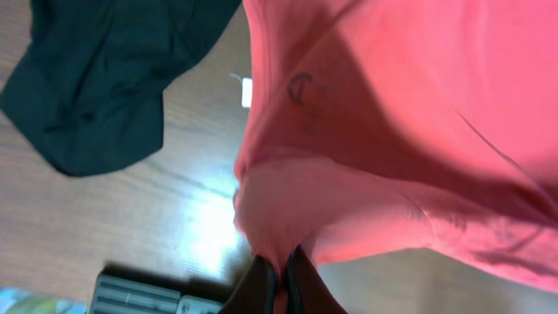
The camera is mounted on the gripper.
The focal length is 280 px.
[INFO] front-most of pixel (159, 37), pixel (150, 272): Pixel (159, 37).
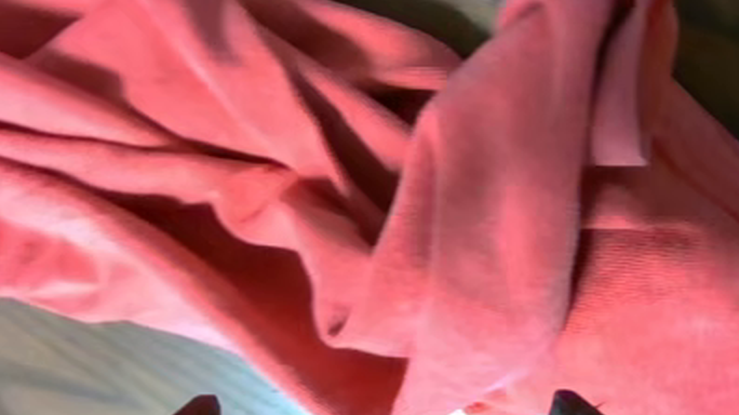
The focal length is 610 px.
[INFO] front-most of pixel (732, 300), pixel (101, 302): Pixel (732, 300).
